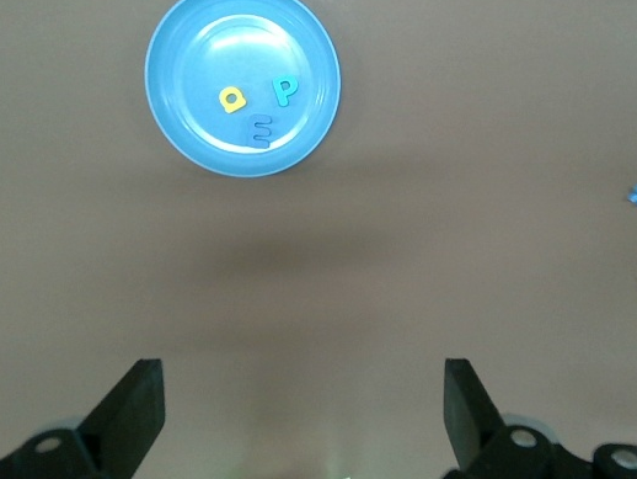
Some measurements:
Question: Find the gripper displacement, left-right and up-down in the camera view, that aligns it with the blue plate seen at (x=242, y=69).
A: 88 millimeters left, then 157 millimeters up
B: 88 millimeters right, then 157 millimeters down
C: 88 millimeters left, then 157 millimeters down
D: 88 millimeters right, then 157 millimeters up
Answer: A

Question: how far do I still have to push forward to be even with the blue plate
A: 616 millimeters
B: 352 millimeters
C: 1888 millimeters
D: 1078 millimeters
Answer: B

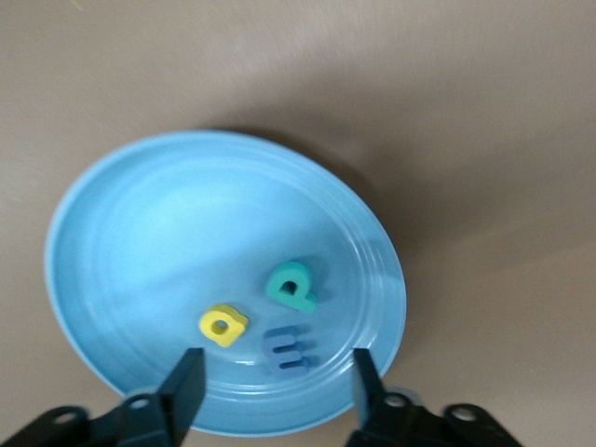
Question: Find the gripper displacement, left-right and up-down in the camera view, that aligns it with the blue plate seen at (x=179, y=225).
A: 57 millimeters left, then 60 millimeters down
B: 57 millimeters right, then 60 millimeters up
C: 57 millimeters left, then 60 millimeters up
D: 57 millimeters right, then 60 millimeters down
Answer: C

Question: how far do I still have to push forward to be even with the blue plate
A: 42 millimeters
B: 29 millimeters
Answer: A

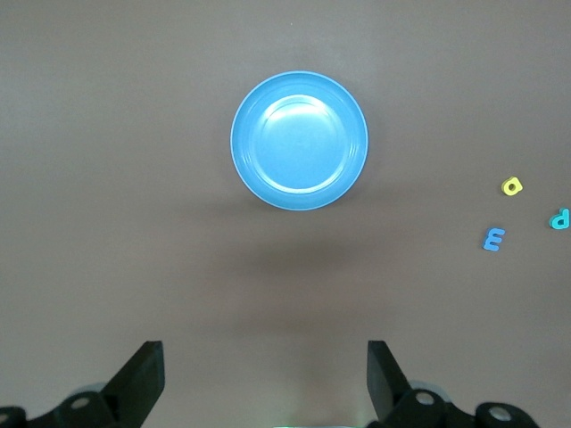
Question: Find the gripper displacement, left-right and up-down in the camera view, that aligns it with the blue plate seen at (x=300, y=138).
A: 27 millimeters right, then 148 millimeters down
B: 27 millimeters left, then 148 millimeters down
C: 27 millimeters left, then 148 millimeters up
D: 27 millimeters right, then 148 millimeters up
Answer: D

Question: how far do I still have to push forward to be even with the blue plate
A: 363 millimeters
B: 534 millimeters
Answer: A

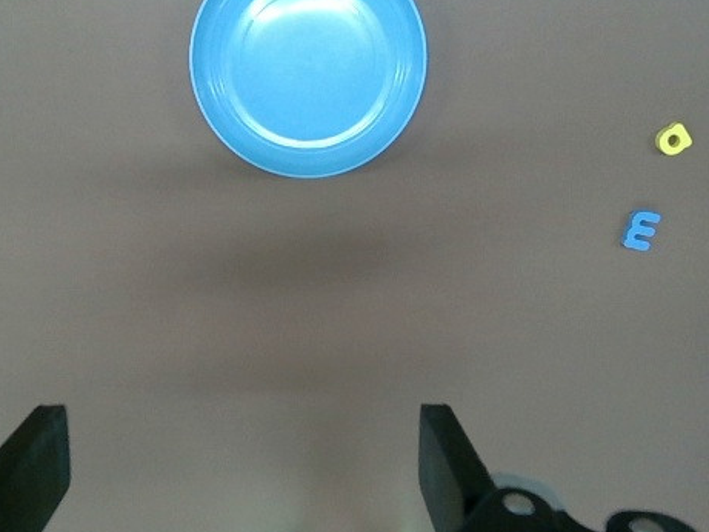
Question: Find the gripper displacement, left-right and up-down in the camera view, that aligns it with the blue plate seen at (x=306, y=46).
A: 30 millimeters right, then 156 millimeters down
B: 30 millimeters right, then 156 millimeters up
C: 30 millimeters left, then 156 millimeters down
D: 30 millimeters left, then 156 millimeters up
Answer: B

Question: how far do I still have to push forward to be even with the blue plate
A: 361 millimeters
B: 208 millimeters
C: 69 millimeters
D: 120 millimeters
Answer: A

